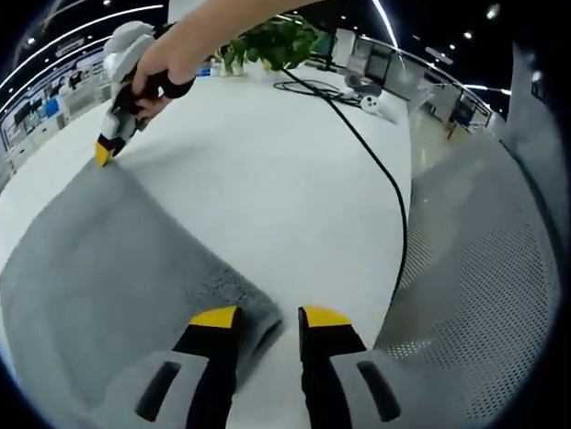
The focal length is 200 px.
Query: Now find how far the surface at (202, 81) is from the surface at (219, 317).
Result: Close to 0.801 metres.
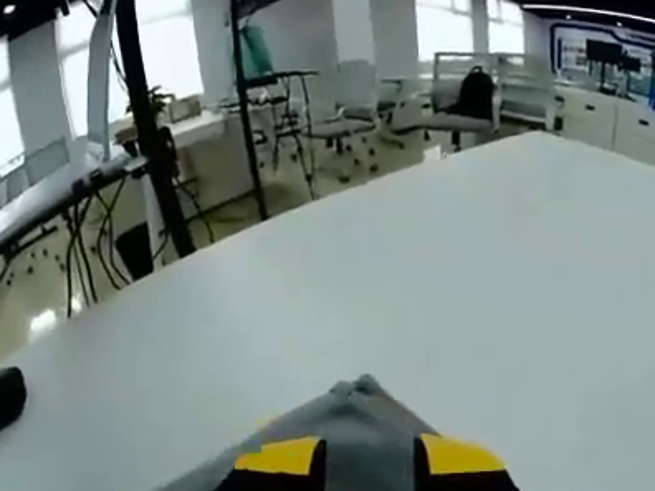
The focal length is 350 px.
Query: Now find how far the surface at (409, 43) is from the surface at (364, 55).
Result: Close to 0.640 metres.
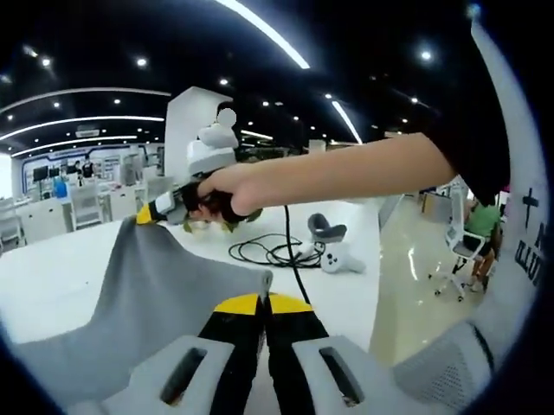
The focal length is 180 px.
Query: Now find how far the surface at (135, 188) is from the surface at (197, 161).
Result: Close to 2.699 metres.
